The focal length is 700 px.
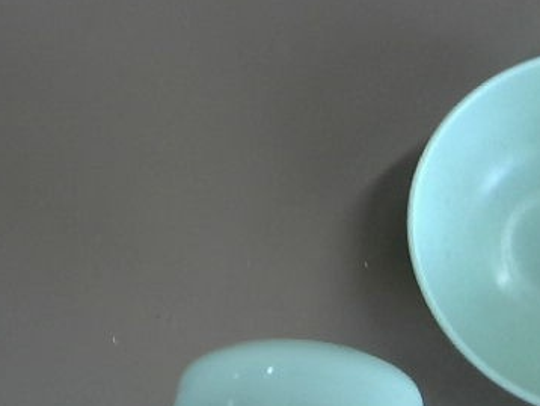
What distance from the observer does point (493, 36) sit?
1.098 feet

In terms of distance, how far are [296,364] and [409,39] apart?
23.5 centimetres

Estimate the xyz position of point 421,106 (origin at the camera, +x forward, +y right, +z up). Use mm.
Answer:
(335, 72, 46)

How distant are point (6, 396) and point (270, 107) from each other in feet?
0.642

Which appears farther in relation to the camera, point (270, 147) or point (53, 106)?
point (53, 106)

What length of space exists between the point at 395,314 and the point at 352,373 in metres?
0.177

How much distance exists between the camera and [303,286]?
329 millimetres

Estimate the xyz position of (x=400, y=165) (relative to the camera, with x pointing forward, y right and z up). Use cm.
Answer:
(33.1, 6.1, 1.8)

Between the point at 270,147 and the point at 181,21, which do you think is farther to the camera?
the point at 181,21

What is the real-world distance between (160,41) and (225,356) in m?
0.249

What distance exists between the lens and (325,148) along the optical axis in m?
0.340

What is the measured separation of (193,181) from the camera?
349 mm

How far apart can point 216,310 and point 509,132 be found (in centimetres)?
15.3

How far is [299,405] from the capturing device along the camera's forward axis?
13.9 cm

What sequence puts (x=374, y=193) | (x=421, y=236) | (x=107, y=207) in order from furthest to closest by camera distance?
(x=107, y=207) > (x=374, y=193) > (x=421, y=236)

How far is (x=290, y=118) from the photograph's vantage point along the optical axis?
1.135 ft

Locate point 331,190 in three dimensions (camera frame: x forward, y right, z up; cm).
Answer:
(33.5, 2.9, 0.6)

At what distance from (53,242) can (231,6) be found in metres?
0.154

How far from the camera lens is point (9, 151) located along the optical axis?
37.1cm

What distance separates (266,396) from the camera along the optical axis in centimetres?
14.2

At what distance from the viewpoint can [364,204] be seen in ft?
1.085

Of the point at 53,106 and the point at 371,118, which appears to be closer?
the point at 371,118

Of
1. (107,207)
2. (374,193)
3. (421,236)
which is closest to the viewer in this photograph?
(421,236)
